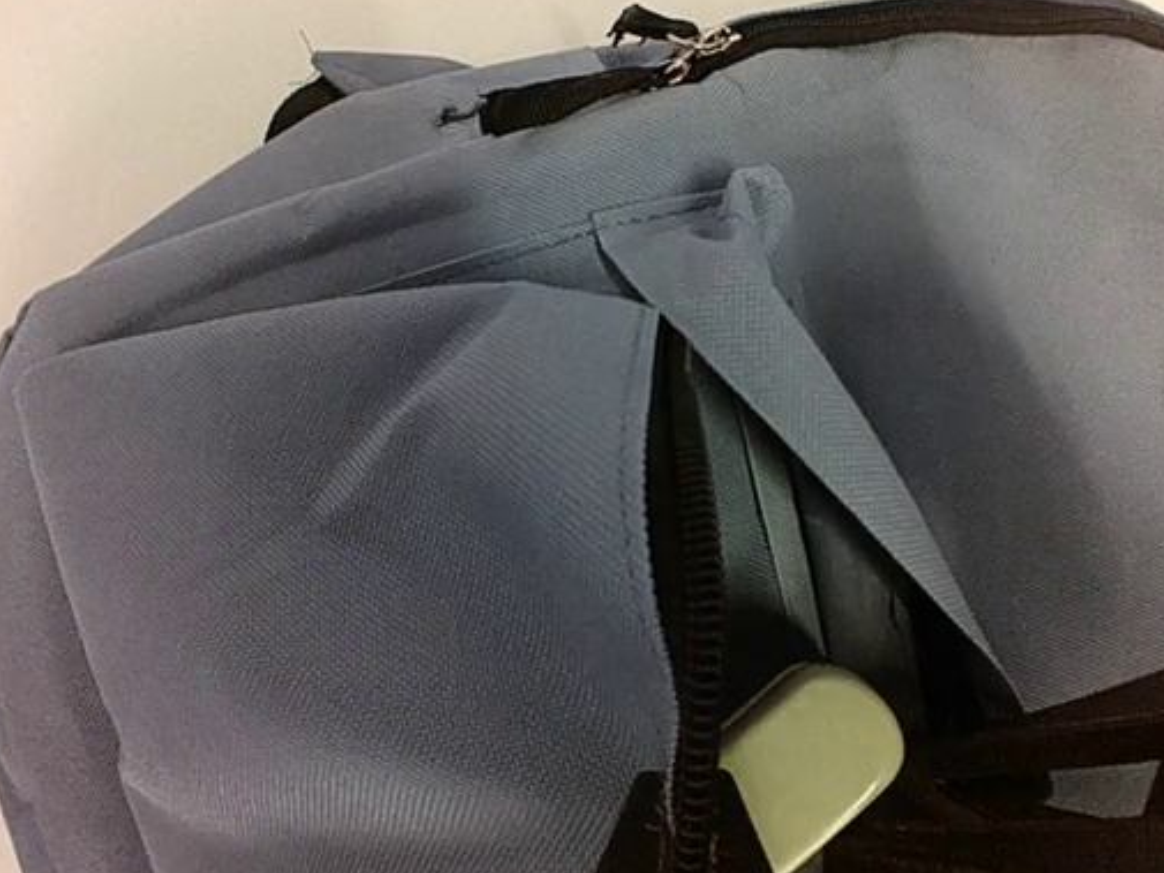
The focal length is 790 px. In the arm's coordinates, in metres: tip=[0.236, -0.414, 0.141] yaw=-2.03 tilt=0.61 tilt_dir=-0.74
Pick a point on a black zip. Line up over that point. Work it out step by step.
Black zip: at (980, 14)
Going straight down, the gripper lands at: (609, 630)
Error right in the picture ~ 0.089 m
Error up in the picture ~ 0.167 m
Picture right, in the arm's axes = (cos(yaw), sin(yaw)) = (cos(-2.03), sin(-2.03)) = (-0.443, -0.896)
Picture up, in the arm's axes = (-sin(yaw), cos(yaw)) = (0.896, -0.443)
Move = error right * picture right + error up * picture up = 0.089 * (-0.443, -0.896) + 0.167 * (0.896, -0.443) = (0.110, -0.154) m
Goal = tip + move = (0.236, -0.414) + (0.110, -0.154) = (0.346, -0.568) m
Distance to move = sqrt(0.110**2 + (-0.154)**2) = 0.189 m
Lined up before moving (within 0.02 m)? 0.189 >= 0.02, so no
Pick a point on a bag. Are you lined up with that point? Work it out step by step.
Bag: at (335, 482)
Going straight down, the gripper lands at: (609, 630)
Error right in the picture ~ -0.058 m
Error up in the picture ~ 0.041 m
Picture right, in the arm's axes = (cos(yaw), sin(yaw)) = (cos(-2.03), sin(-2.03)) = (-0.443, -0.896)
Picture up, in the arm's axes = (-sin(yaw), cos(yaw)) = (0.896, -0.443)
Move = error right * picture right + error up * picture up = -0.058 * (-0.443, -0.896) + 0.041 * (0.896, -0.443) = (0.062, 0.034) m
Goal = tip + move = (0.236, -0.414) + (0.062, 0.034) = (0.298, -0.380) m
Distance to move = sqrt(0.062**2 + 0.034**2) = 0.071 m
Lined up (within 0.02 m)? 0.071 >= 0.02, so no
